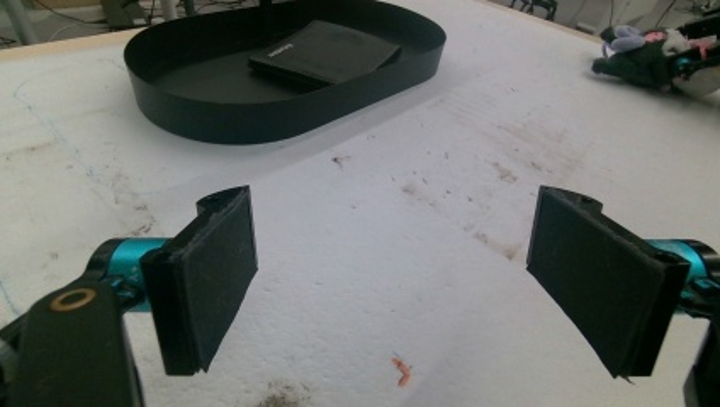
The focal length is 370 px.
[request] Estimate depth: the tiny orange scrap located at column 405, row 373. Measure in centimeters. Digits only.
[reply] 14.4
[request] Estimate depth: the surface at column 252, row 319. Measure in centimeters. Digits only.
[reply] 15.2
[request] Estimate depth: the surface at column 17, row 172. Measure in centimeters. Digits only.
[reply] 19.7
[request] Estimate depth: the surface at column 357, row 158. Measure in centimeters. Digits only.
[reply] 25.4
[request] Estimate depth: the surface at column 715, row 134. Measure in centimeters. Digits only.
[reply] 38.4
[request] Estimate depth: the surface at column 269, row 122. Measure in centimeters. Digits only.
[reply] 24.0
